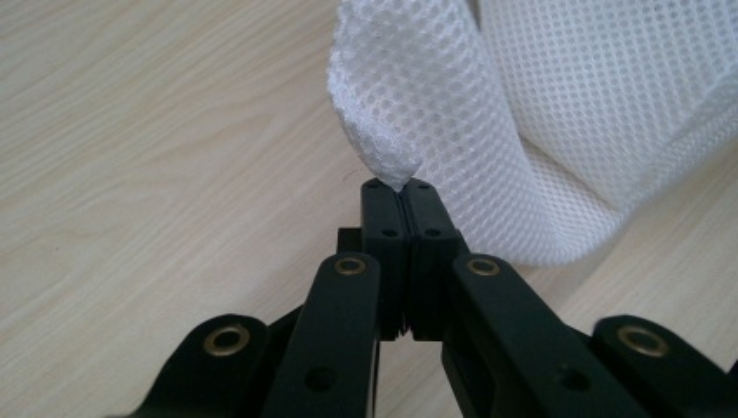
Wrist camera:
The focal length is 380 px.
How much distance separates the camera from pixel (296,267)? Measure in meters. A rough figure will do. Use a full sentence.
Relative to the camera, pixel (296,267) sits at a depth of 0.18 m.
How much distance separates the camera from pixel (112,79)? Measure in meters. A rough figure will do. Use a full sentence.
Relative to the camera, pixel (112,79) sits at a depth of 0.23 m.
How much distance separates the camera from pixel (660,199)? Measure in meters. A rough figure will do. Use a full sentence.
Relative to the camera, pixel (660,199) sits at a depth of 0.19 m.
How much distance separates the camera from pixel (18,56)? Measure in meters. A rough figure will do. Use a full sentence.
Relative to the camera, pixel (18,56) sits at a depth of 0.23 m.
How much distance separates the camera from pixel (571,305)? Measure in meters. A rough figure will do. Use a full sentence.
Relative to the camera, pixel (571,305) sits at a depth of 0.17 m.
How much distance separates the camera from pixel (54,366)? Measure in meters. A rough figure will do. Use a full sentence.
Relative to the camera, pixel (54,366) sits at a depth of 0.17 m.
